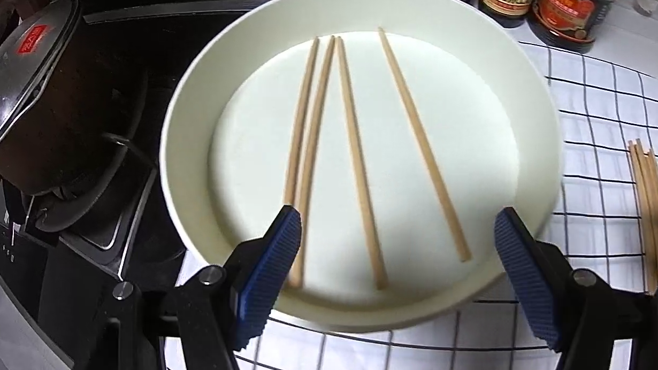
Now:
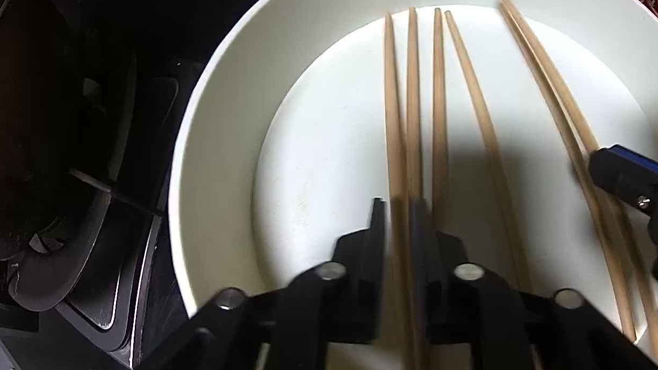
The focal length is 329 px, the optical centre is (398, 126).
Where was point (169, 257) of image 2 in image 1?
[160, 195]
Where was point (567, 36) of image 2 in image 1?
[431, 43]
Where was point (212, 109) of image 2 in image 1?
[192, 90]
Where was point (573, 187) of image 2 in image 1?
[414, 140]
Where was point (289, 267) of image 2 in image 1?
[228, 183]
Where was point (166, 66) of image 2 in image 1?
[166, 81]
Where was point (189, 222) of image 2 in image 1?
[174, 139]
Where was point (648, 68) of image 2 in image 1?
[490, 55]
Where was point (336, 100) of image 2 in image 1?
[265, 93]
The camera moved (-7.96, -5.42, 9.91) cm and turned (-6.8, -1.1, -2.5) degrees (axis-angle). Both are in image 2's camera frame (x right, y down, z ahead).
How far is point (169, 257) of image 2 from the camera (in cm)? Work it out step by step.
In image 1: (160, 195)
Lens distortion: too large to triangulate
Estimated depth ≈ 15.1 cm
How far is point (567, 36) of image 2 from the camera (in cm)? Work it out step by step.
In image 1: (431, 43)
Lens distortion: too large to triangulate
Estimated depth ≈ 21.1 cm
